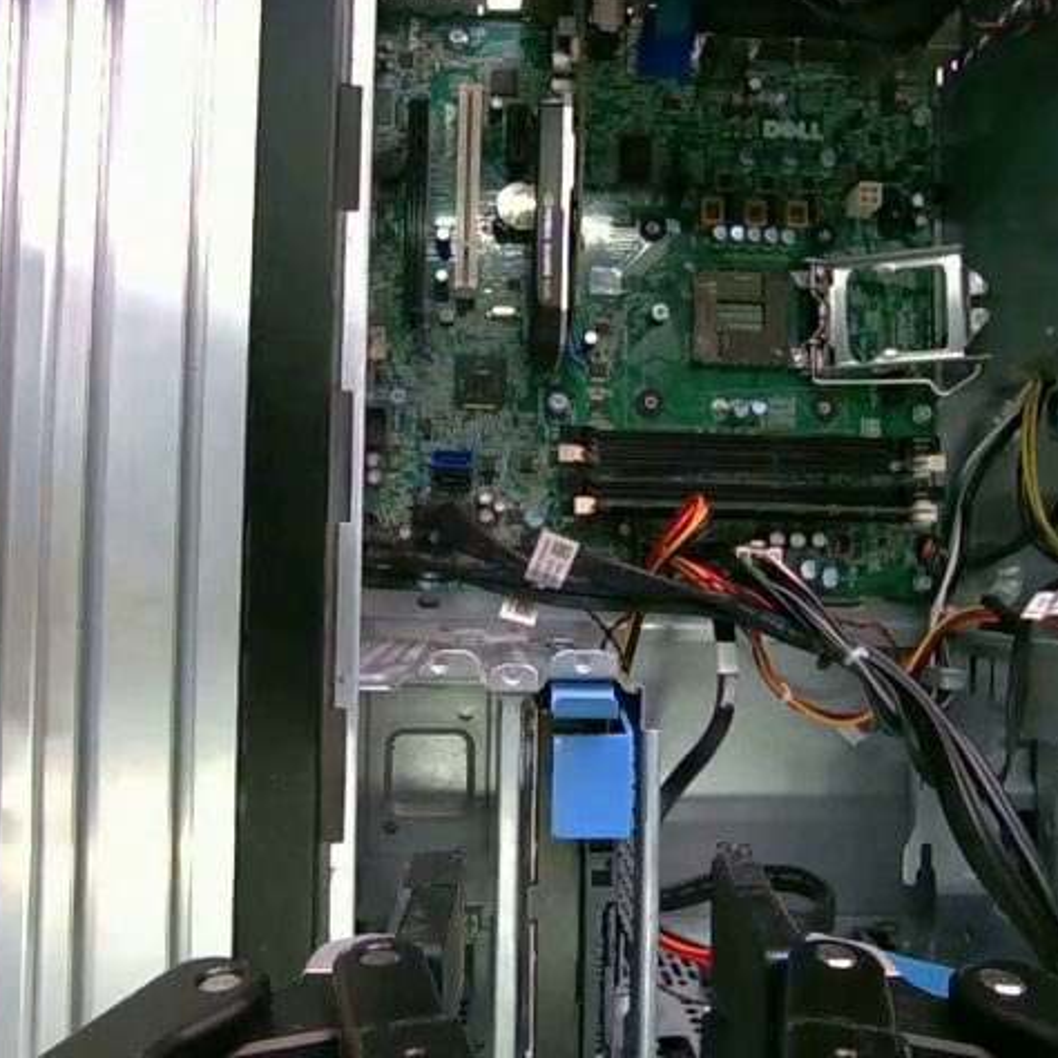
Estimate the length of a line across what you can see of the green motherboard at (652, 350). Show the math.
Physical size ≈ 19.5 cm
Edges: (647, 535), (660, 80)
Size in the image = √((660 − 647)² + (535 − 80)²) = 455 px
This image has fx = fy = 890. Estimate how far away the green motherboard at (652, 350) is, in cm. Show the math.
Depth = focal length × physical size ÷ size in the image = 890 × 19.5 ÷ 455 = 38.1 cm
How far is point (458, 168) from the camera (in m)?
0.357
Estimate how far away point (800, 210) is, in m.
0.371
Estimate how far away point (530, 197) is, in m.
0.363
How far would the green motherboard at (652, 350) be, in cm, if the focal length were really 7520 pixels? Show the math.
Depth = focal length × physical size ÷ size in the image = 7520 × 19.5 ÷ 455 = 322.3 cm
